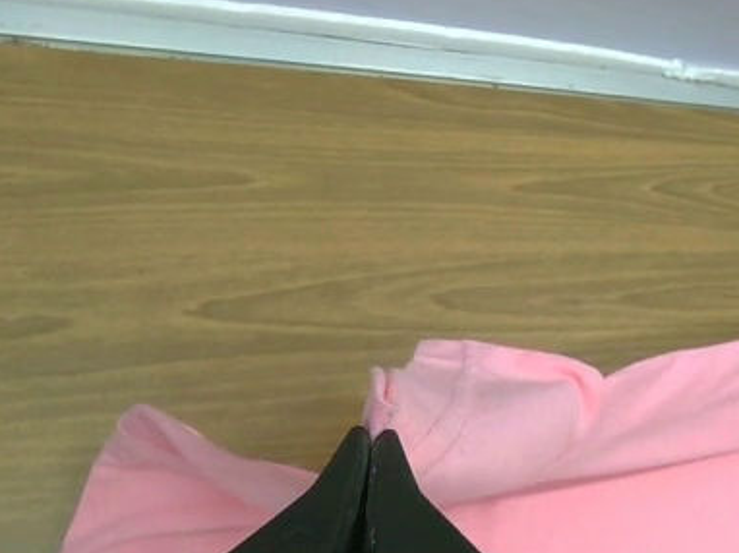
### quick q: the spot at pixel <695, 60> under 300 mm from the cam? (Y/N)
N

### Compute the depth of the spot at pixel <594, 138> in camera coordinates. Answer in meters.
The spot at pixel <594, 138> sits about 0.475 m away.

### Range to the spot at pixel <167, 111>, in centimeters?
About 39.8 cm from the camera.

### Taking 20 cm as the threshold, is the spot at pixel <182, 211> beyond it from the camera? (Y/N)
Y

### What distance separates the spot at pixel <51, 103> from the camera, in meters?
That's 0.382 m.

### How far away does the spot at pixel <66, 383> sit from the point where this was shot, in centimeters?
Close to 32.4 cm.

